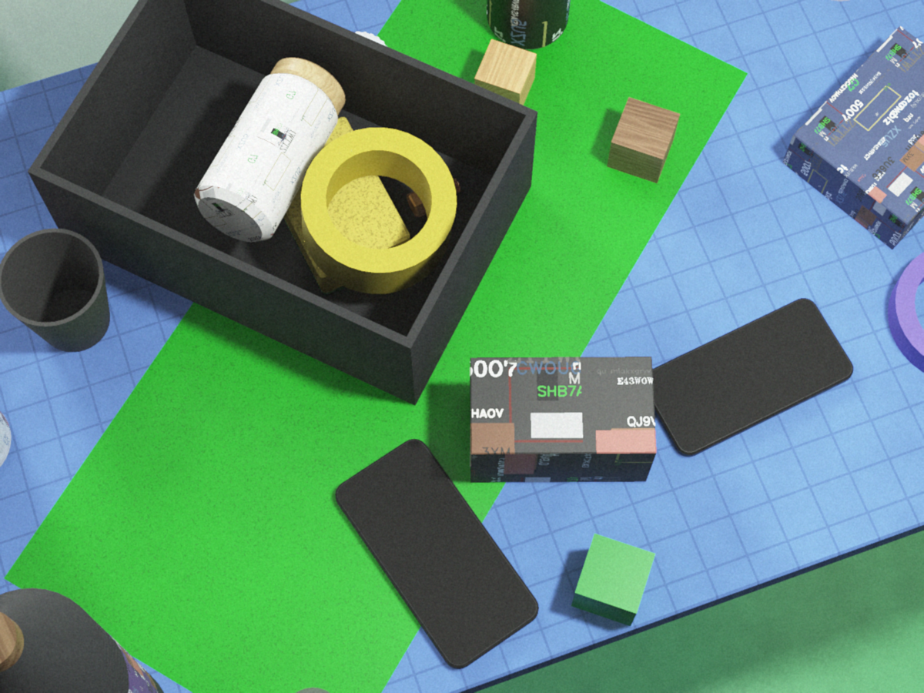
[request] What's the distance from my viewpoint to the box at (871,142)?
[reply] 1.261 m
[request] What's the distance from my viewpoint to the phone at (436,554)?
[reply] 1.189 m
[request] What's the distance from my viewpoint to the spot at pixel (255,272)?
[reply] 1.144 m
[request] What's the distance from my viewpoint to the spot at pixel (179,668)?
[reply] 1.169 m
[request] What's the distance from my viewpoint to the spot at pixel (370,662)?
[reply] 1.170 m
